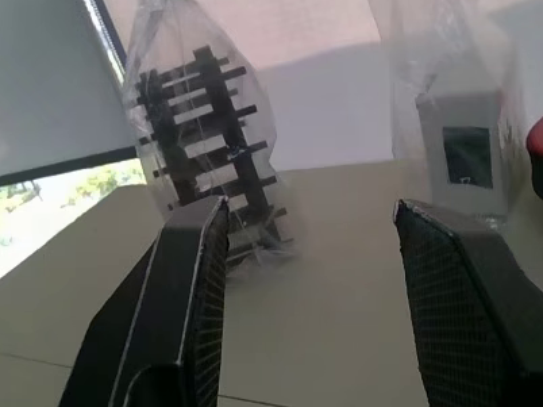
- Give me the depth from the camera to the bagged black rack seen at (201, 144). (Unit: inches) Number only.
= 20.8
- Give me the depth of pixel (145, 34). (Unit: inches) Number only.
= 18.7
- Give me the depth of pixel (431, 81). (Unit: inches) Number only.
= 18.7
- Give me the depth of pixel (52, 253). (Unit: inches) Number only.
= 30.4
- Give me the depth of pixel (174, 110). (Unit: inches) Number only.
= 20.6
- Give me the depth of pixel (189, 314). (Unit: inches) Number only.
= 2.5
